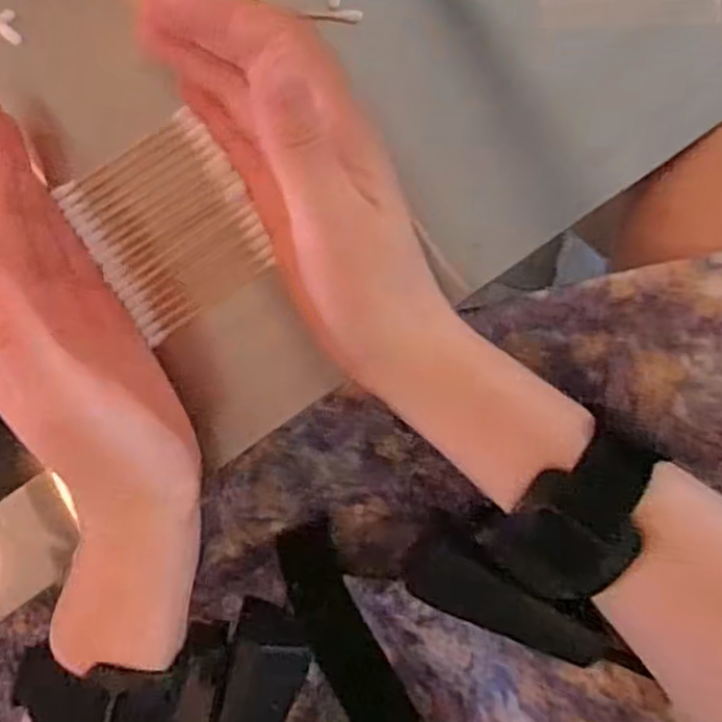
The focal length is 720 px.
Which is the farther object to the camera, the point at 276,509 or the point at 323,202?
the point at 276,509

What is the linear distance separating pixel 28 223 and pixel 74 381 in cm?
7.9

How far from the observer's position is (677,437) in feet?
0.971

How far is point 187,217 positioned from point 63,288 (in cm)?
5.8

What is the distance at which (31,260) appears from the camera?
0.247 meters

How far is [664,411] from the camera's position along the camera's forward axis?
293 millimetres

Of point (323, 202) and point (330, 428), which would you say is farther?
point (330, 428)

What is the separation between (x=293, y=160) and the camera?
196 mm

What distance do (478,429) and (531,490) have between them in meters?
0.025

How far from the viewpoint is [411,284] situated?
22.3 cm

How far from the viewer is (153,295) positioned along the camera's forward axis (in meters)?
0.287

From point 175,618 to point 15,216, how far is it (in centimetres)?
15.5

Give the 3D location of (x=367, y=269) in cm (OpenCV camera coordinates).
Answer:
(0.1, -2.8, 21.4)

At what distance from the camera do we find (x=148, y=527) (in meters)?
0.242

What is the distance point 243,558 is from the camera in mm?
400

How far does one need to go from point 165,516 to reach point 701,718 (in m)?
0.189

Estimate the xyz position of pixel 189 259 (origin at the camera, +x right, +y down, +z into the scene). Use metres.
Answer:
(-0.071, -0.043, 0.285)

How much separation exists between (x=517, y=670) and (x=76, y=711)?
0.198 m

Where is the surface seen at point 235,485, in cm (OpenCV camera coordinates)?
(-6.7, 6.2, 37.9)

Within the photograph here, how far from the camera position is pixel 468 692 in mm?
393
